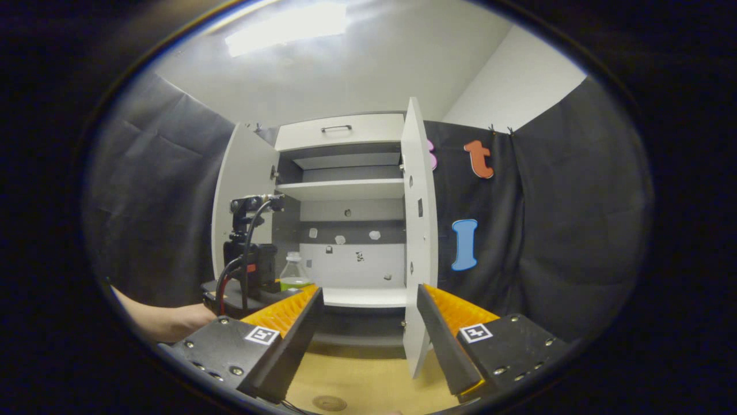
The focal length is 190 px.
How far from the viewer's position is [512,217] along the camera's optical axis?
857 millimetres

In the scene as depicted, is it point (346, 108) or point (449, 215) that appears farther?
point (346, 108)

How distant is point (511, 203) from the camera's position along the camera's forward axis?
2.834ft

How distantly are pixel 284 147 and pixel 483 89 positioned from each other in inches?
76.48

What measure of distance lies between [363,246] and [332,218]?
0.663ft

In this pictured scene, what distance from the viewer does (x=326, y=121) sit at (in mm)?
631

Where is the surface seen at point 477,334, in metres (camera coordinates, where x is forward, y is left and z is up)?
(0.058, -0.052, -0.066)

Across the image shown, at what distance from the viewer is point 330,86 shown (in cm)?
158.6

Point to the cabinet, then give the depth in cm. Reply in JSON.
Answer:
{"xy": [345, 190], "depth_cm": 67.3}

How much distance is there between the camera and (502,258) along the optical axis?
84.9 cm

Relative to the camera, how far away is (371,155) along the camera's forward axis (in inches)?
28.44

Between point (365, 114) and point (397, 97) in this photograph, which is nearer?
point (365, 114)

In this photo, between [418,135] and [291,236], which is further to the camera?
[291,236]

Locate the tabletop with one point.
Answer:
(363, 383)

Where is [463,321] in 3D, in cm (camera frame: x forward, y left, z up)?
(8.0, -5.5, -7.3)

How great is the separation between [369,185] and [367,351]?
715 millimetres

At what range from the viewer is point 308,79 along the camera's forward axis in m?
1.434

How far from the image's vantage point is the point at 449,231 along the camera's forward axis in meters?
0.903

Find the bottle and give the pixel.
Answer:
(295, 274)

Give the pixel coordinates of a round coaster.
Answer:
(329,402)

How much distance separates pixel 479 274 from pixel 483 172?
0.669 m
